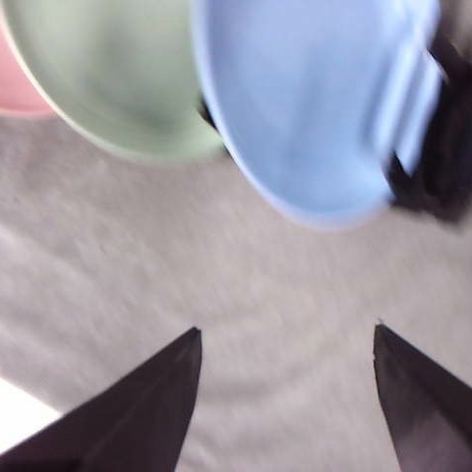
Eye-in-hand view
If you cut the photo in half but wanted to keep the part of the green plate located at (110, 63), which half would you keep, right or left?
left
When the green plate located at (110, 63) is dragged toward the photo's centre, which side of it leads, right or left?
right
